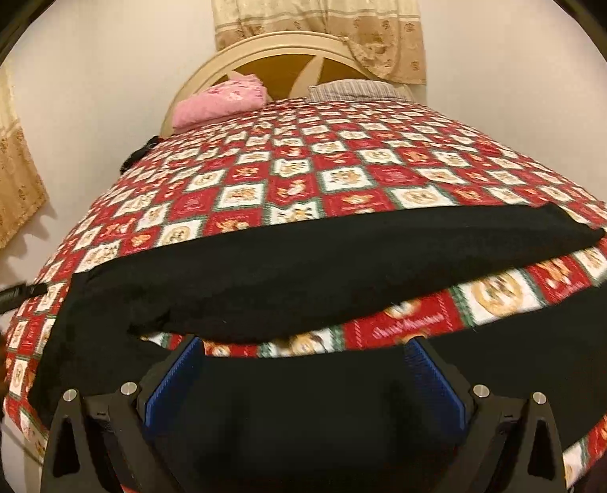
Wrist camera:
Query: Tell me the distance from the camera to the point at (x=119, y=245).
A: 172 mm B: 366 mm
Result: B
Query: From the camera, how far is the point at (x=300, y=302)?
A: 219 mm B: 427 mm
Result: A
Query: Of the point at (x=401, y=69) and the point at (x=270, y=307), which lies nearer to the camera?
A: the point at (x=401, y=69) B: the point at (x=270, y=307)
Result: B
Query: Under 62 mm from the camera, the point at (x=339, y=453)?
A: No B: Yes
Result: A
Query: Tell me how far into the scene the point at (x=216, y=231) sits, measured from the camera.
A: 708 mm B: 340 mm
Result: B
Query: How long would a straight line from the point at (x=199, y=165) to the point at (x=119, y=245) be?
A: 675 mm B: 332 mm
Result: B
